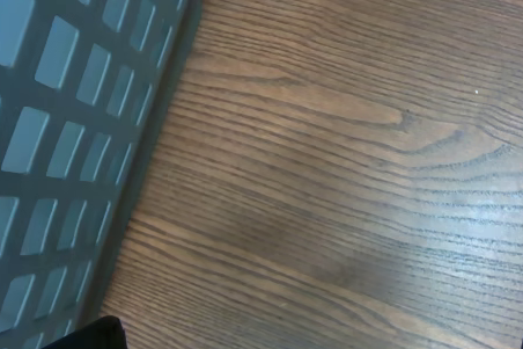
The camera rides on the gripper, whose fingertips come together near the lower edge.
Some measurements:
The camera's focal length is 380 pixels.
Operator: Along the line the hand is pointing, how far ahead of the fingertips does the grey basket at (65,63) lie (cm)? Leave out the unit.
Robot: 8.9
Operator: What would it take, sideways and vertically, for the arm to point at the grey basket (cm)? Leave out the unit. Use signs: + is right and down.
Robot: [-10.1, -5.8]
